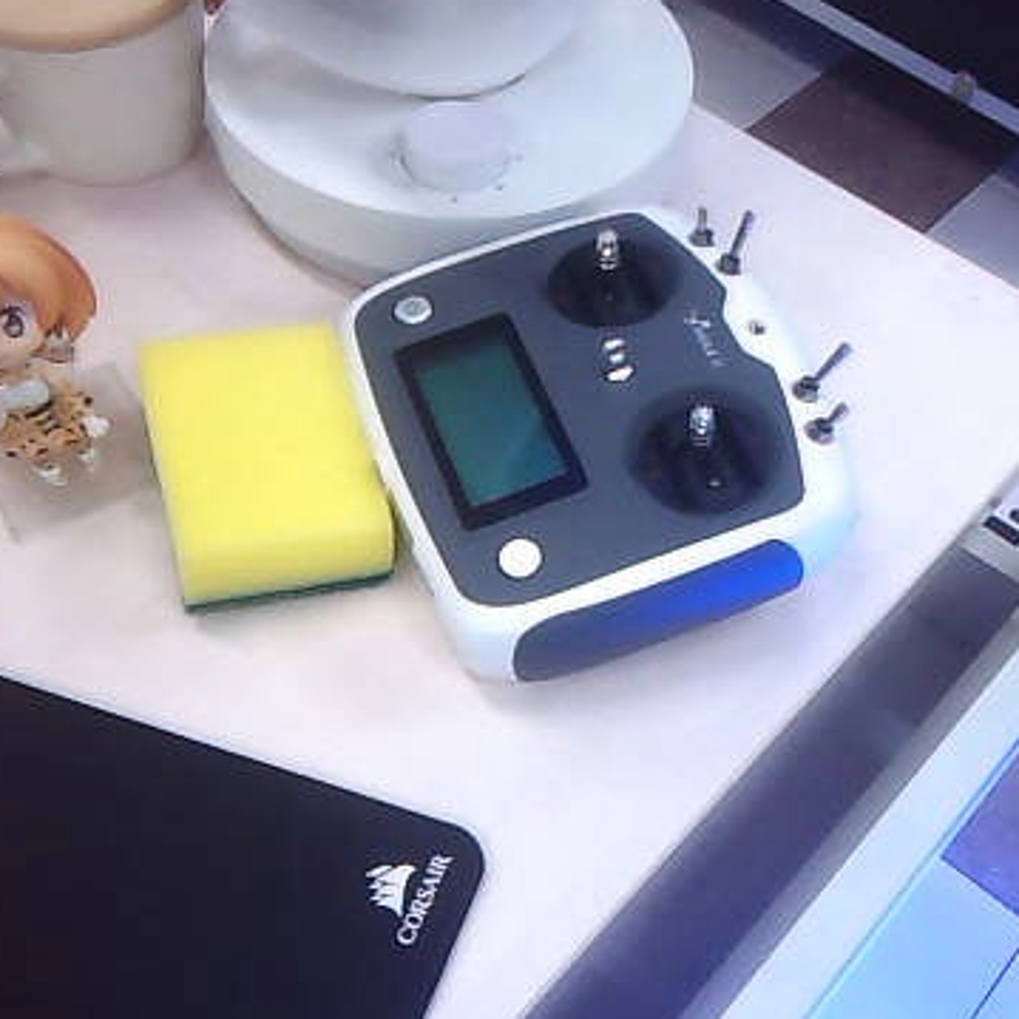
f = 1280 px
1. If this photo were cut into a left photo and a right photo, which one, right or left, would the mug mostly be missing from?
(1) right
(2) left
1
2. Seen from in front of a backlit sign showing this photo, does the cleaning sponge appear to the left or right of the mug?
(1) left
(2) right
2
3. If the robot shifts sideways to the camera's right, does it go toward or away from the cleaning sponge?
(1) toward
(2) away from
2
